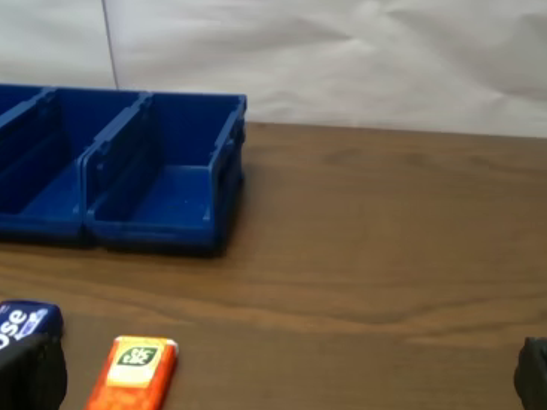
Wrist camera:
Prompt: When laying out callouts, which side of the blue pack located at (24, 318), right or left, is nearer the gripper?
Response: right

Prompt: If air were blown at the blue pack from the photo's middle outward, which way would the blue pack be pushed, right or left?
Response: left

